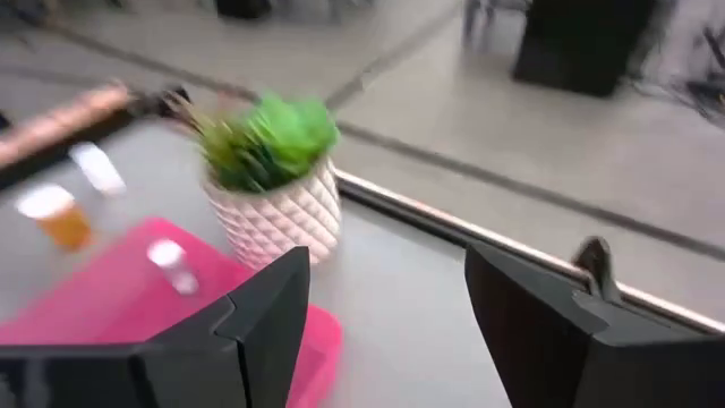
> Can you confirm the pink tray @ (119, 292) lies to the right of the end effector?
no
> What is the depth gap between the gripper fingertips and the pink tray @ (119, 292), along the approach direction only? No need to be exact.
Still 9 in.
